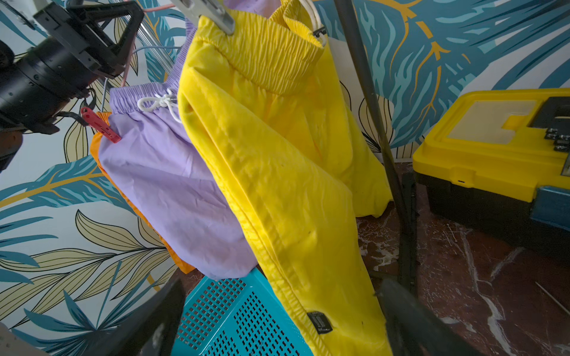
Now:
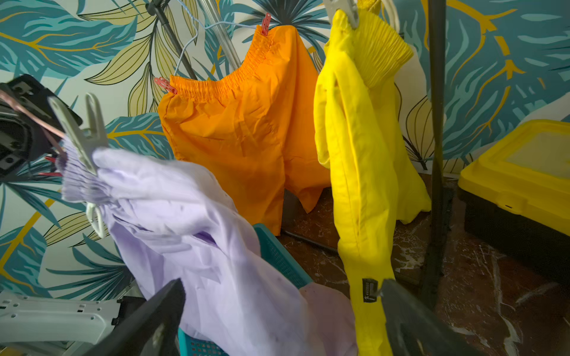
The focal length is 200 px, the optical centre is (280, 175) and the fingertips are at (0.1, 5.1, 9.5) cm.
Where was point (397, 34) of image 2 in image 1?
[293, 33]
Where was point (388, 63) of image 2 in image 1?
[293, 65]
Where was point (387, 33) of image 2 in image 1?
[278, 33]
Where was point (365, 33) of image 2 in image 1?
[249, 37]
